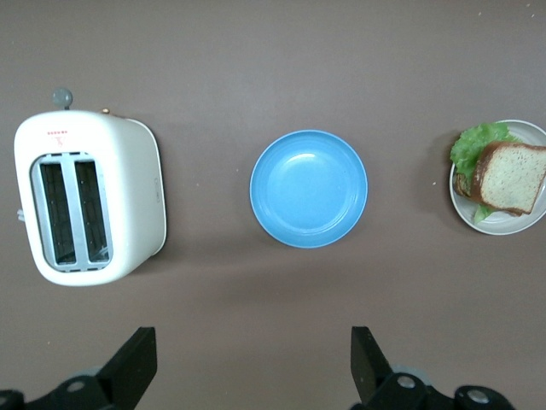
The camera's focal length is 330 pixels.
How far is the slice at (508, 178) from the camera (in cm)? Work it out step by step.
Real span ≈ 10.8 cm
Edge pixels: (501, 209), (517, 143)
Span in pixels = √((517 - 501)² + (209 - 143)²) = 68 px
Distance from the camera = focal length × real span / span in pixels = 330 × 10.8 / 68 = 52.4 cm
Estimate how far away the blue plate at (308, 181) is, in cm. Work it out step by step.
Real span ≈ 19.9 cm
Edge pixels: (308, 130), (308, 247)
Span in pixels = 247 - 130 = 117 px
Distance from the camera = focal length × real span / span in pixels = 330 × 19.9 / 117 = 56.1 cm
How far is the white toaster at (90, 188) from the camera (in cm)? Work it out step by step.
Real span ≈ 21.5 cm
Edge pixels: (80, 111), (104, 282)
Span in pixels = √((104 - 80)² + (282 - 111)²) = 173 px
Distance from the camera = focal length × real span / span in pixels = 330 × 21.5 / 173 = 41.0 cm
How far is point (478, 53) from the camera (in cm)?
55.7
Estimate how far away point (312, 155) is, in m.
0.56
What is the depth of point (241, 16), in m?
0.53
